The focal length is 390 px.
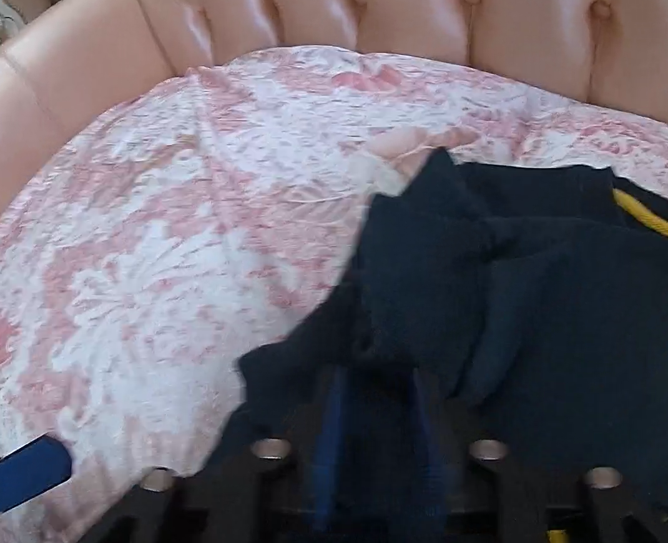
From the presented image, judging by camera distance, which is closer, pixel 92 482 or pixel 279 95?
pixel 92 482

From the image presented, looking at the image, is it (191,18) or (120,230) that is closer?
(120,230)

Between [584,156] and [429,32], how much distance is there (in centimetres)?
20.6

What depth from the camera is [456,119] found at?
0.27 meters

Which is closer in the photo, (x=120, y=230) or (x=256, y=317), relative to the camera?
(x=256, y=317)

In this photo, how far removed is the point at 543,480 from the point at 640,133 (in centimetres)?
32.7

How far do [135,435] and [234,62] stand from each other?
44.1 cm

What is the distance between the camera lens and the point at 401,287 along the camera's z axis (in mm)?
145

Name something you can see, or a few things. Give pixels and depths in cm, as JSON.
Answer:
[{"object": "navy garment", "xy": [600, 295], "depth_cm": 12.7}]

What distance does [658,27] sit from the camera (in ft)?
0.61

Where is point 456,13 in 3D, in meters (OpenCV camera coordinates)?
(0.111, -0.252, 0.298)

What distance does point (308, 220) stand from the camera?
0.789 feet

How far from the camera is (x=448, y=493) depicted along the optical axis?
64 millimetres

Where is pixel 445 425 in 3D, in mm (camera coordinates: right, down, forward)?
(26, 37, 85)

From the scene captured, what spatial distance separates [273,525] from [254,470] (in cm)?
1.3

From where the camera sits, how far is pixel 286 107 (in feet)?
1.02

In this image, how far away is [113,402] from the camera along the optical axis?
18.6 centimetres

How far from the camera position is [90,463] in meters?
0.17
